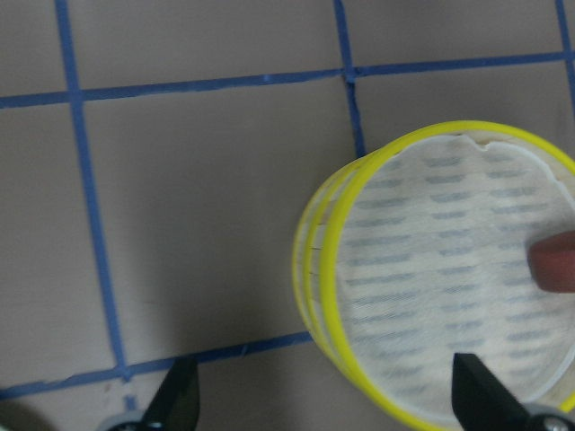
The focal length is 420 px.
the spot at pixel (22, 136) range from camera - 13.8 inches
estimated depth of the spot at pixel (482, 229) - 12.5 inches
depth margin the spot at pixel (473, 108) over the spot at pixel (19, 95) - 2.5 inches
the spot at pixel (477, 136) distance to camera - 11.5 inches
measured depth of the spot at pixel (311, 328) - 14.1 inches
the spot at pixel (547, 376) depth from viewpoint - 12.2 inches
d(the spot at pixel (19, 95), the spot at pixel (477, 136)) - 14.5 inches
